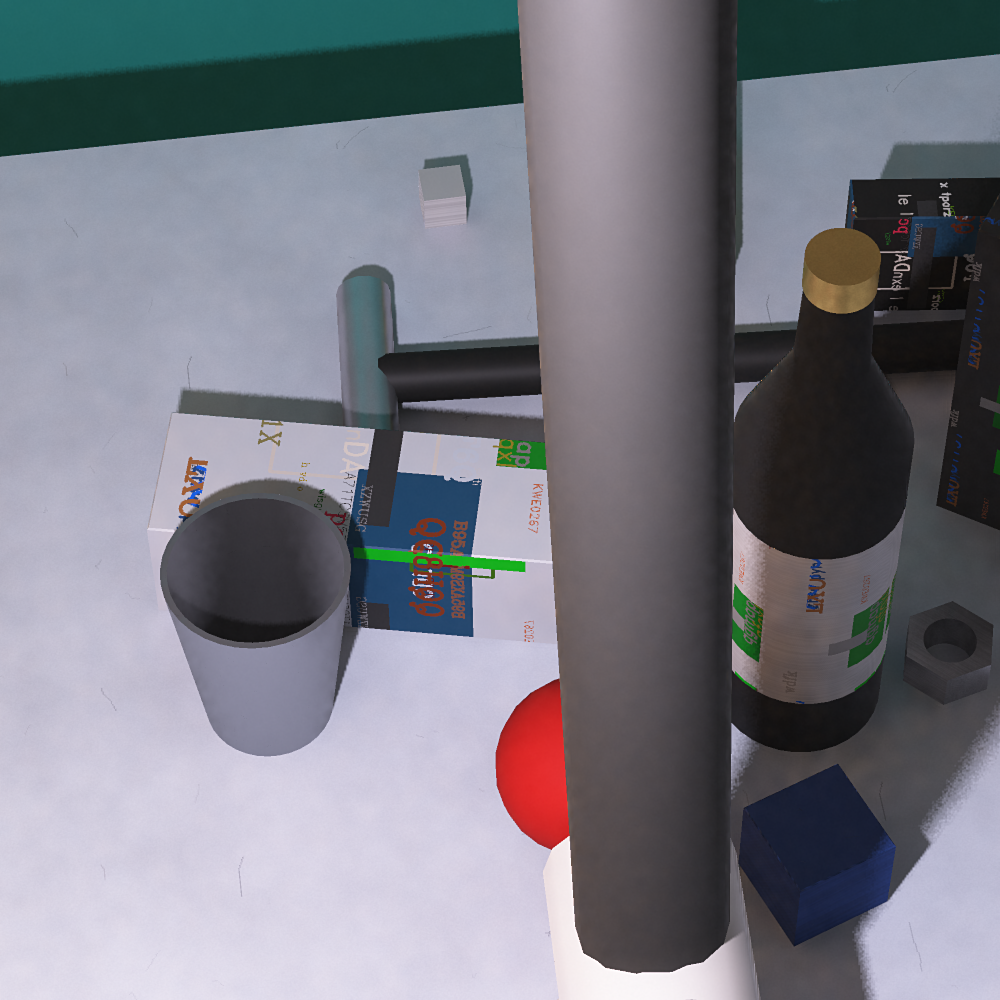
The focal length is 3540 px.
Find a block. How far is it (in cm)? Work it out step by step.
Location: (816, 854)
Edge pixels: (785, 789), (848, 919)
Apparent span = √((848 - 785)² + (919 - 789)²) = 144 px
Actual span ≈ 6.5 cm
Depth = focal length × actual span / apparent span = 3540 × 6.5 / 144 = 159.8 cm
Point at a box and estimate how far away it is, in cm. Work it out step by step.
Location: (393, 513)
Edge pixels: (348, 626), (364, 428)
Apparent span = √((364 - 348)² + (626 - 428)²) = 199 px
Actual span ≈ 9.2 cm
Depth = focal length × actual span / apparent span = 3540 × 9.2 / 199 = 163.7 cm
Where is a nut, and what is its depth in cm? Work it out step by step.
Location: (958, 634)
Edge pixels: (944, 704), (952, 601)
Apparent span = √((952 - 944)² + (704 - 601)²) = 103 px
Actual span ≈ 4.8 cm
Depth = focal length × actual span / apparent span = 3540 × 4.8 / 103 = 165.0 cm
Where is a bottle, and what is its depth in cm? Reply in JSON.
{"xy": [818, 514], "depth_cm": 146.4}
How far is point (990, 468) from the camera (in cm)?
165.0
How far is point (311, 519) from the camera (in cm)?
156.4
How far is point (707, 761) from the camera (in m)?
1.243
